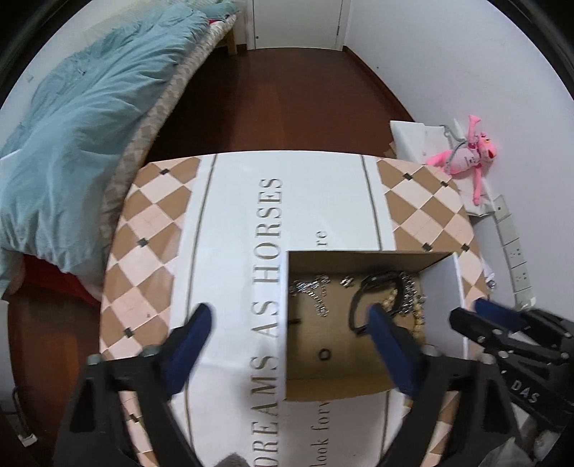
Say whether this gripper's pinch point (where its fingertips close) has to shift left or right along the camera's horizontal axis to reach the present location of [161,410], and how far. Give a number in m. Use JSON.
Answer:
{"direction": "left", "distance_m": 0.037}

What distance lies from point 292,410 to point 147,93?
0.61m

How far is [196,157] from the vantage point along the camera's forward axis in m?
0.30

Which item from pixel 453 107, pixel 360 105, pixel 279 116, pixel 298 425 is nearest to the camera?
pixel 298 425

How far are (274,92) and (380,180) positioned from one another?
1.17 meters

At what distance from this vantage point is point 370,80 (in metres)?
1.26

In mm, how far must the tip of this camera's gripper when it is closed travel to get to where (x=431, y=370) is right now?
90

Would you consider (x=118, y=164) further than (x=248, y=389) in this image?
Yes

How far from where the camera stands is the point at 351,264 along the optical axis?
0.20 m

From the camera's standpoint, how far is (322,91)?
3.705 ft

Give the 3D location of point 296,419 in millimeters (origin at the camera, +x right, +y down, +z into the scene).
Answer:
(9, 185, 179)

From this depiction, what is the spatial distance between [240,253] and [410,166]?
30.1cm

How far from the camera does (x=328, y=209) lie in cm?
27.3

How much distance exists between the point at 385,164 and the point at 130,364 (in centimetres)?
37.3

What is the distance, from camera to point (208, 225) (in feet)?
0.85

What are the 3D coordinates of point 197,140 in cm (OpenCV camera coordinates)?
(-44.0, -50.8, 92.5)

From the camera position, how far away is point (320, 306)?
0.23m

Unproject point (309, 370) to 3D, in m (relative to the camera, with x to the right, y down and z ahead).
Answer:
(0.022, 0.130, 0.200)

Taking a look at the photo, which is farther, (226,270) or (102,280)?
(102,280)

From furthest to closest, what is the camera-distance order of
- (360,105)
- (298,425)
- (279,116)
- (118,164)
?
(360,105) > (279,116) > (118,164) > (298,425)

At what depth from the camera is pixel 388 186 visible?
0.29 metres

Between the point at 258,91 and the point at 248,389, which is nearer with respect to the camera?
the point at 248,389

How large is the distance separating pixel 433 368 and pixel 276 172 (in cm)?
28.5

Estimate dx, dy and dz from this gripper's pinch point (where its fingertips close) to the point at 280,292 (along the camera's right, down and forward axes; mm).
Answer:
(-5, 1, 32)

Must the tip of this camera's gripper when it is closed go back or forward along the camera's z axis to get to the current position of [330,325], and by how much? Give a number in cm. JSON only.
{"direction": "forward", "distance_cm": 8.8}

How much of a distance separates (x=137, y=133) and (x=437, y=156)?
0.93 meters

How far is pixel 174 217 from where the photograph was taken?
0.862 feet
